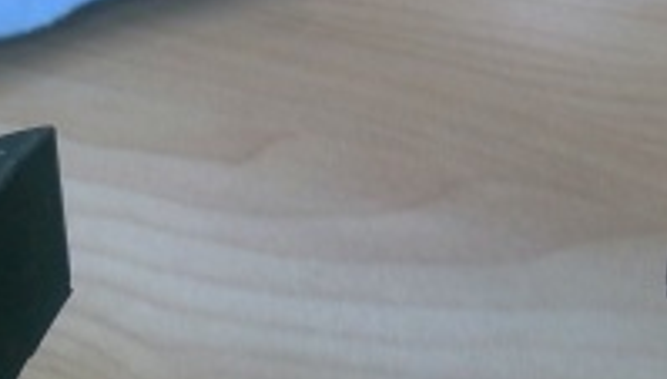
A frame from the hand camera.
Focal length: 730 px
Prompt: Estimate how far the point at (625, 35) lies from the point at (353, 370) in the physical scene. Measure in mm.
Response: 129 millimeters or so.

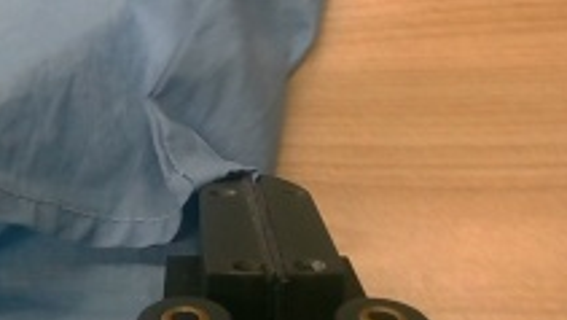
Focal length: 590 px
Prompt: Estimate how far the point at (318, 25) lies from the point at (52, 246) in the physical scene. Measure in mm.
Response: 81 millimeters or so.

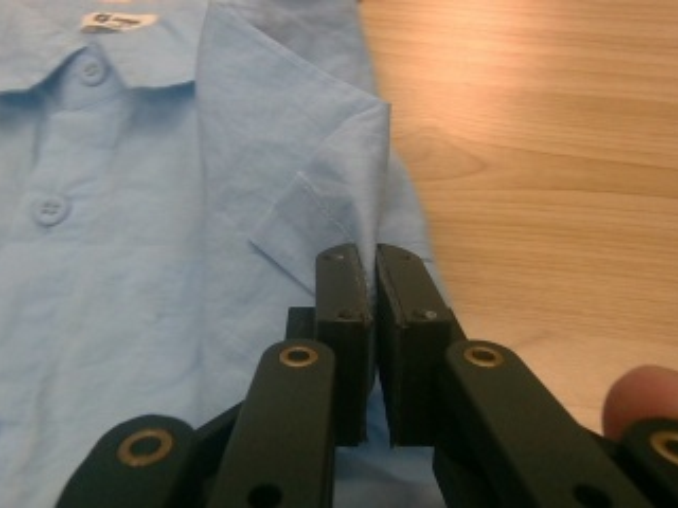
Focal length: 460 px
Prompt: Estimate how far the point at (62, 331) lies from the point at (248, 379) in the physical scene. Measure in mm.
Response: 56 millimeters or so.

